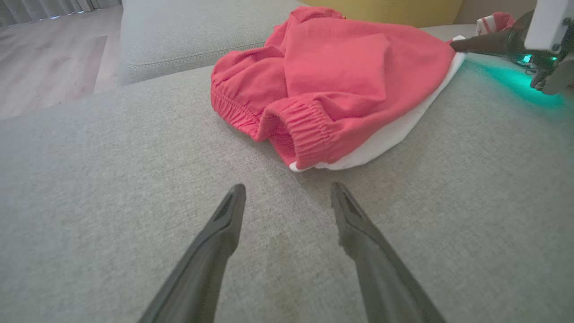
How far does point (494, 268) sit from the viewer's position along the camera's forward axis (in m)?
0.109

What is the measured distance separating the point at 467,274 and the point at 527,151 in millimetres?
128

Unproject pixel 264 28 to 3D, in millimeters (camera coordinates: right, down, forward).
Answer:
(-49, -316, 478)

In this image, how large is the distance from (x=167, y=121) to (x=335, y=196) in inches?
6.57

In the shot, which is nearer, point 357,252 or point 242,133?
point 357,252

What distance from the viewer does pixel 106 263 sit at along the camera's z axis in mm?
109

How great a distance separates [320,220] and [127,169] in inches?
5.40

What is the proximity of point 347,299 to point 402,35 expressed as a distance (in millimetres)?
271

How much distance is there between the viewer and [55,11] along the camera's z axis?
2215mm

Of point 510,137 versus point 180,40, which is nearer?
point 510,137

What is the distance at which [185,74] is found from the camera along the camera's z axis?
0.268 meters

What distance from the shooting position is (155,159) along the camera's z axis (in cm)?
15.7

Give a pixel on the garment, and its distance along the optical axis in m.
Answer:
[332,85], 0.146 m

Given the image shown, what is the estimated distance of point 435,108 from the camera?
19.2 cm

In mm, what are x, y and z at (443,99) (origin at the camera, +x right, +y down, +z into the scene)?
(147, -67, 201)

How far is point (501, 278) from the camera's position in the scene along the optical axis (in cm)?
10.6

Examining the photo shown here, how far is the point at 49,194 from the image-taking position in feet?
0.459

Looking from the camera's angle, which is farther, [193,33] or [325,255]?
[193,33]
